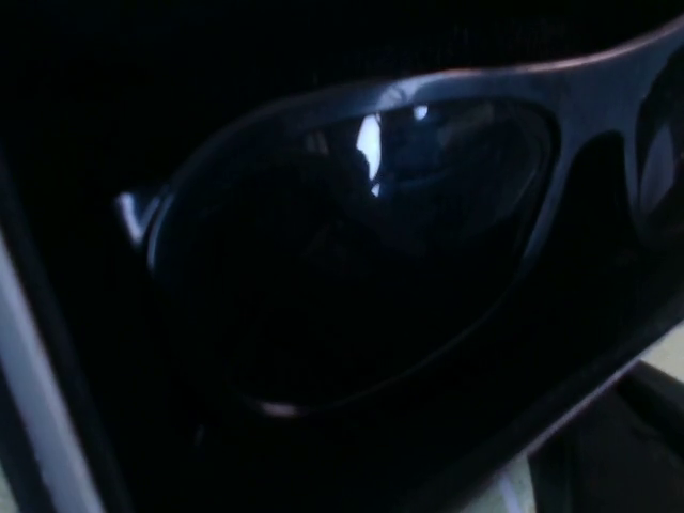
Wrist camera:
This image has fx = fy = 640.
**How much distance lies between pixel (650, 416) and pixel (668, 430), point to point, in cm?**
0.3

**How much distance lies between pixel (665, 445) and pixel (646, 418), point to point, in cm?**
0.8

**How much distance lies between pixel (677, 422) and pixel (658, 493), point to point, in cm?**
2.4

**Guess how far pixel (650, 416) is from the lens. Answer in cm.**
8.8

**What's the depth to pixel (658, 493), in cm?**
6.6

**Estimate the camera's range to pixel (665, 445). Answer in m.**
0.079

